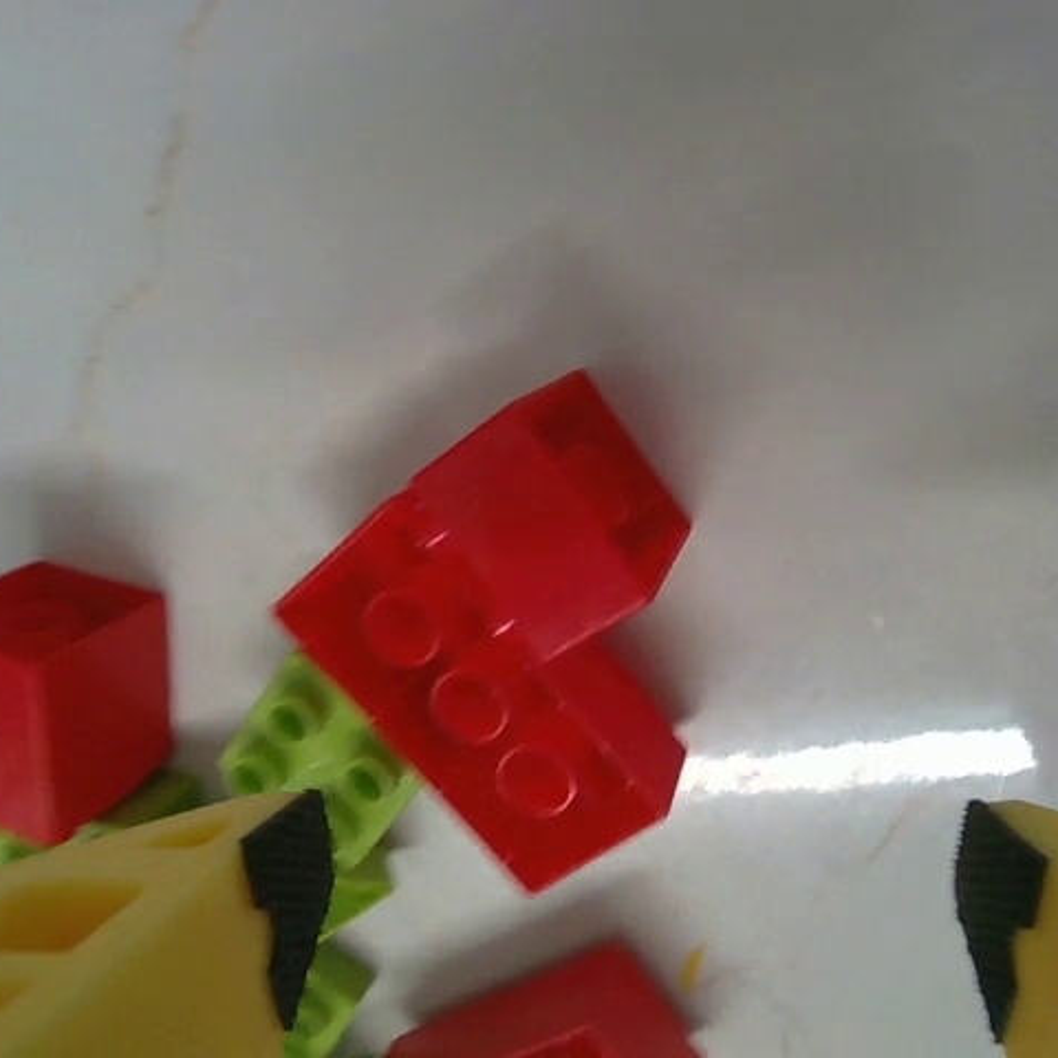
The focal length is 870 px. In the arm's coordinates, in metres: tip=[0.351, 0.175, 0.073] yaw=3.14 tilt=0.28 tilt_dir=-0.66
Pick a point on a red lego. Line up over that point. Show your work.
Red lego: pixel (51, 726)
Spot straight below the gripper: (717, 633)
Gap right in the image ≈ -0.111 m
Gap up in the image ≈ -0.016 m
Image right, in the arm's axes = (cos(yaw), sin(yaw)) = (cos(3.14), sin(3.14)) = (-1.000, 0.002)
Image up, in the arm's axes = (-sin(yaw), cos(yaw)) = (-0.002, -1.000)
Move = gap right × image right + gap up × image up = -0.111 × (-1.000, 0.002) + (-0.016) × (-0.002, -1.000) = (0.111, 0.016) m
Goal = tip + move = (0.351, 0.175) + (0.111, 0.016) = (0.462, 0.191) m
Length of the move = √(0.111² + 0.016²) = 0.112 m
Lined up already (within 0.02 m)? 0.112 ≥ 0.02, so no
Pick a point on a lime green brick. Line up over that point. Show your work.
Lime green brick: pixel (307, 737)
Spot straight below the gripper: (717, 633)
Gap right in the image ≈ -0.066 m
Gap up in the image ≈ -0.016 m
Image right, in the arm's axes = (cos(yaw), sin(yaw)) = (cos(3.14), sin(3.14)) = (-1.000, 0.002)
Image up, in the arm's axes = (-sin(yaw), cos(yaw)) = (-0.002, -1.000)
Move = gap right × image right + gap up × image up = -0.066 × (-1.000, 0.002) + (-0.016) × (-0.002, -1.000) = (0.066, 0.016) m
Goal = tip + move = (0.351, 0.175) + (0.066, 0.016) = (0.417, 0.191) m
Length of the move = √(0.066² + 0.016²) = 0.068 m
Lined up already (within 0.02 m)? 0.068 ≥ 0.02, so no
